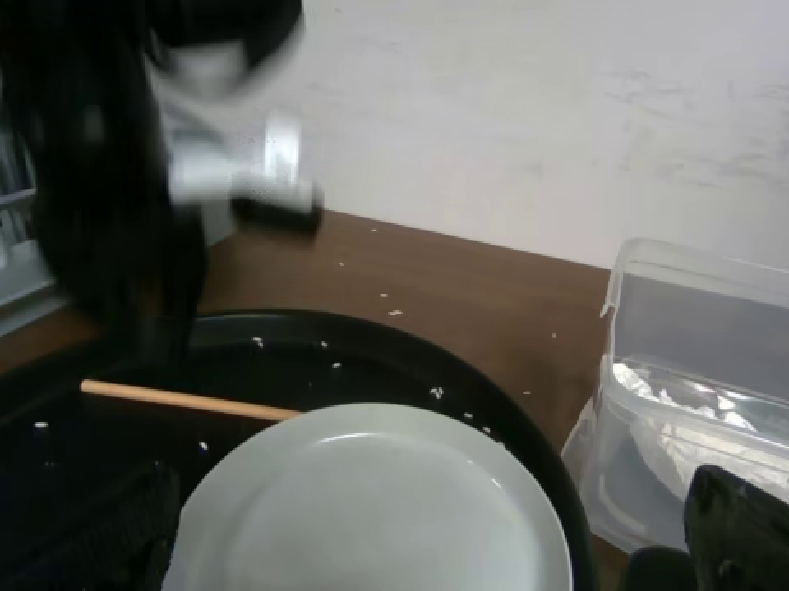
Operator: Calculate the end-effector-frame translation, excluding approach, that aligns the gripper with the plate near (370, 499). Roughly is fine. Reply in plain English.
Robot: 33 mm to the left and 151 mm down, roughly.
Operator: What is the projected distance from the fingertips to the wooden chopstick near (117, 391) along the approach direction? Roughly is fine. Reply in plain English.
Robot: Estimated 215 mm.
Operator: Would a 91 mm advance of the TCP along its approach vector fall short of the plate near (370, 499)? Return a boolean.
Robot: True
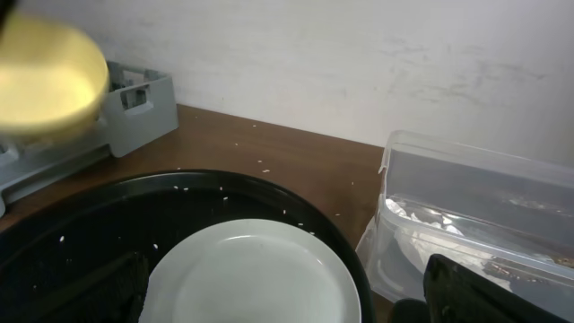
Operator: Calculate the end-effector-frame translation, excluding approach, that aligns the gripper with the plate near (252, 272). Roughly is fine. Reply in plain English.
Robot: 33 mm to the left and 151 mm down, roughly.
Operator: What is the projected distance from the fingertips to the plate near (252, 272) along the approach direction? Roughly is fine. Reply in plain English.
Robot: Estimated 146 mm.
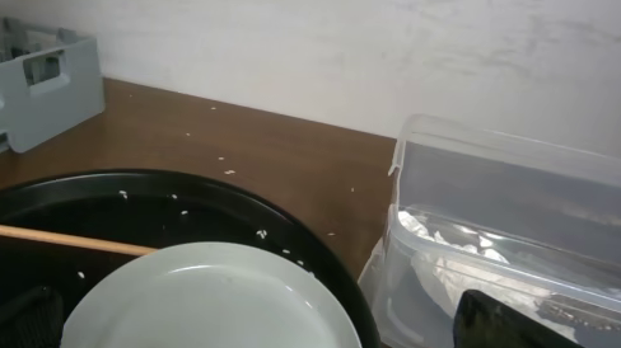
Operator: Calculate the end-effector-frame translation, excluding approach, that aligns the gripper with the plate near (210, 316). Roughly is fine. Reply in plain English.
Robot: 33 mm to the left and 151 mm down, roughly.
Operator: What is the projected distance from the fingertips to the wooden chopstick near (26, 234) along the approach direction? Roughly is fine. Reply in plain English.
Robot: Estimated 214 mm.
